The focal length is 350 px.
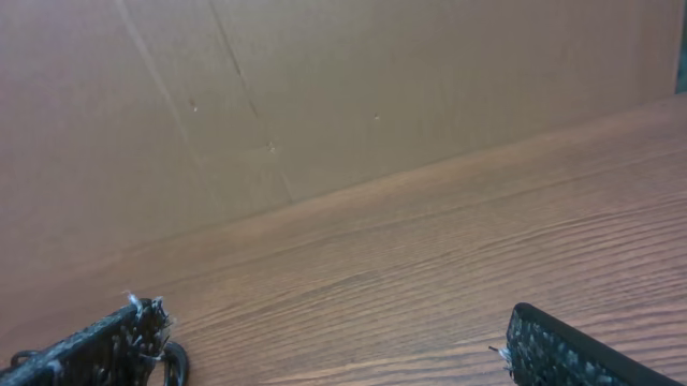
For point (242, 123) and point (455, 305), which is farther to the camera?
point (242, 123)

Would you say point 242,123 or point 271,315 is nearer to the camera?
point 271,315

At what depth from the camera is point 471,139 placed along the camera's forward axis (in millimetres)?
603

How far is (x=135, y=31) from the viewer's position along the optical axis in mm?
547

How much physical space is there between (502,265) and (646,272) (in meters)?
0.112

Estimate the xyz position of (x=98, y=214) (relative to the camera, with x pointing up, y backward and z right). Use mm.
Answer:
(-47, -689, -483)

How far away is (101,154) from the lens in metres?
0.635

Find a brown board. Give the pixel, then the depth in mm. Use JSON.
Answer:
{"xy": [321, 87], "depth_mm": 575}

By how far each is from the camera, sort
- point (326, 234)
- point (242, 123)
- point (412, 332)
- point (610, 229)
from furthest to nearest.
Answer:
1. point (242, 123)
2. point (326, 234)
3. point (610, 229)
4. point (412, 332)

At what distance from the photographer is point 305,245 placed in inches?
20.29

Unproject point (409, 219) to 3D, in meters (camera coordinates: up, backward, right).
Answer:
(-0.039, -0.485, 0.096)

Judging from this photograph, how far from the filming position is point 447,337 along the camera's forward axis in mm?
300

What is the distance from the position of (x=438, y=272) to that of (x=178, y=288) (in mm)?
380

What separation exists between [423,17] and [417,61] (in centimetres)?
6.4

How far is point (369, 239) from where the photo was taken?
0.473 m

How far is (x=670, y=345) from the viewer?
0.783ft

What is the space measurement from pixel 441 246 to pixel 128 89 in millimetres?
562

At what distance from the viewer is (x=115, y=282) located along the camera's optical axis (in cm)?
60.7
